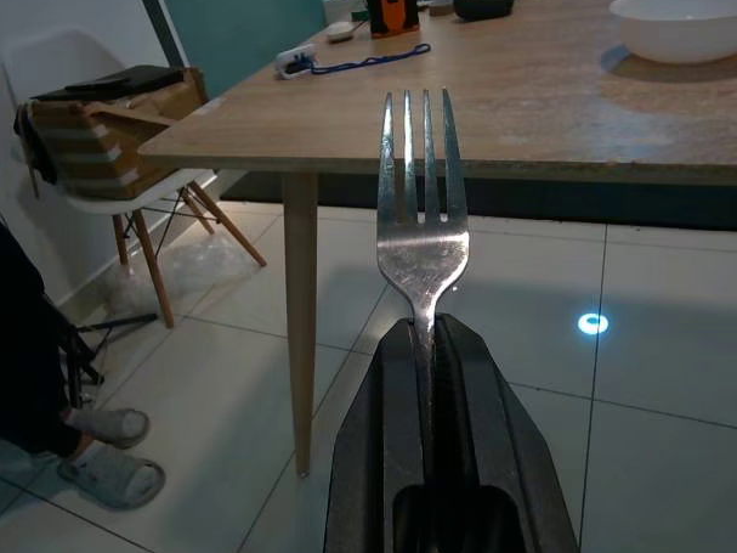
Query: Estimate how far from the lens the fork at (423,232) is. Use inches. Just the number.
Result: 4.7
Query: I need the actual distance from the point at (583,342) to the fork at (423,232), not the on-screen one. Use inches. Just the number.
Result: 43.4
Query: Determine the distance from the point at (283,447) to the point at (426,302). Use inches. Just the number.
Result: 39.4
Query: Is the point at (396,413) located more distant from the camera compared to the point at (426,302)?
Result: no
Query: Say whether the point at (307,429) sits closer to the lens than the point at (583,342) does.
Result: yes
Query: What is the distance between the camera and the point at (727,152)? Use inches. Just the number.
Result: 13.1
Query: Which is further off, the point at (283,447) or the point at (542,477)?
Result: point at (283,447)
